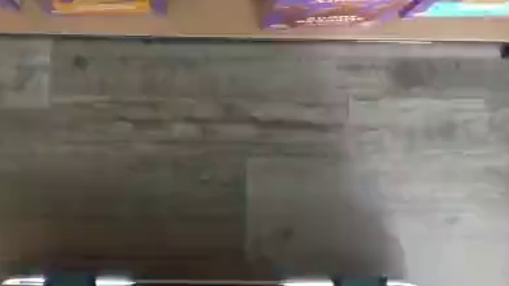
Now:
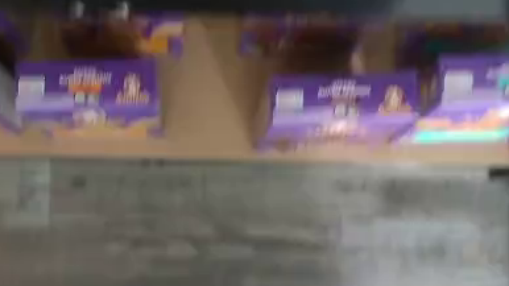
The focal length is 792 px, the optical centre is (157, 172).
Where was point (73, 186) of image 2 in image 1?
[73, 67]
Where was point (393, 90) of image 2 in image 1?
out of view
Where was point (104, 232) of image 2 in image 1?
[107, 113]
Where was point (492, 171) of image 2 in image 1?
[505, 50]
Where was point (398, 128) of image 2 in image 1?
out of view
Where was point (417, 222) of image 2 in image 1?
[425, 101]
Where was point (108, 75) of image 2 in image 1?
out of view
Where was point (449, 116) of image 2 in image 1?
out of view
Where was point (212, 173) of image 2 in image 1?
[217, 52]
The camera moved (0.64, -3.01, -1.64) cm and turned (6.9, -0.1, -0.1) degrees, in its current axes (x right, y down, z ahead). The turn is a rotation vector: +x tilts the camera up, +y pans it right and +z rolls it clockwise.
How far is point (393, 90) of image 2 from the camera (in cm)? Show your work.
In image 1: out of view, so can't triangulate
Depth by eye ≈ 74.0 cm
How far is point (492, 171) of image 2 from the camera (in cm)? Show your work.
In image 1: (505, 50)
Lens distortion: small
With the camera's turn undone = (505, 50) rotated by (-6.9, 0.1, 0.1) degrees = (503, 147)
Disparity in y = 147 - 171 = -24 px
Pixels from centre = 147 - 172 = -25 px
Depth = (focal length × move down - pixels from centre × move ahead) / disparity = (792 × (-3.01) - (-25) × (-1.64)) / (-24) = (-2383.92 - 41) / (-24) = -2424.92 / (-24) = 101.0 cm
